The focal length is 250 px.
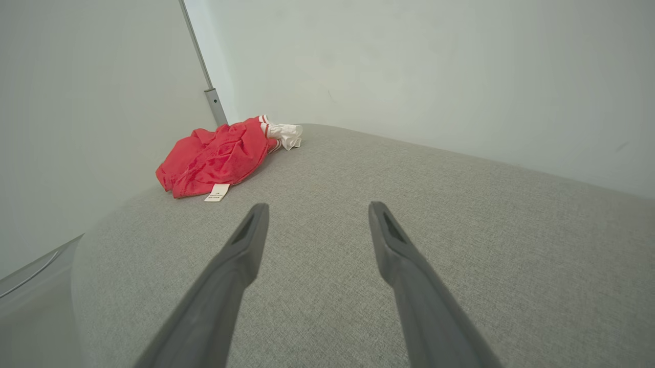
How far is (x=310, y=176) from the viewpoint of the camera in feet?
1.124

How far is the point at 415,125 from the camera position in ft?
1.856

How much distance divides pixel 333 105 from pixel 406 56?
9.69 inches

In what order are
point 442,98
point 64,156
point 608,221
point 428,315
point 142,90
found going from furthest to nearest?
point 142,90, point 64,156, point 442,98, point 608,221, point 428,315

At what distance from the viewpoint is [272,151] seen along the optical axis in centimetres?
42.9

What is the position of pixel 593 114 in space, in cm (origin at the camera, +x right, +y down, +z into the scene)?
(39.7, -13.4, 35.6)

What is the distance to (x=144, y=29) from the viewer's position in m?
0.777

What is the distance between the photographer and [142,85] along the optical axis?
2.668ft

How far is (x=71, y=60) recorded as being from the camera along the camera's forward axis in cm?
67.0

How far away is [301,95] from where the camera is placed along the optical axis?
0.774 metres

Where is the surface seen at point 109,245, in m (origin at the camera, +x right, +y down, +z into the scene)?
(-0.299, 0.057, 0.330)

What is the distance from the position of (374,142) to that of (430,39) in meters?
0.240

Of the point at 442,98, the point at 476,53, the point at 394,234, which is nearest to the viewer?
the point at 394,234

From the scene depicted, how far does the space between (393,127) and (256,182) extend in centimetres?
39.3

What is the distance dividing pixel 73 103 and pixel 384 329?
1.031 m

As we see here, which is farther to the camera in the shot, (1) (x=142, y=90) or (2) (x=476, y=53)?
(1) (x=142, y=90)

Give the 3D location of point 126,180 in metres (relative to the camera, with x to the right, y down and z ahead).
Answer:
(-0.708, -0.081, 0.855)

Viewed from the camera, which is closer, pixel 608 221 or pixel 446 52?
pixel 608 221

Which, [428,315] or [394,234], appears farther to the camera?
[394,234]

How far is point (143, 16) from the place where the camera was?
0.765 meters

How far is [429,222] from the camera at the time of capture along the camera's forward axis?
23.5cm

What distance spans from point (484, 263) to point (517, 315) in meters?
0.042

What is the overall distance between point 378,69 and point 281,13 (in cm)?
34.2
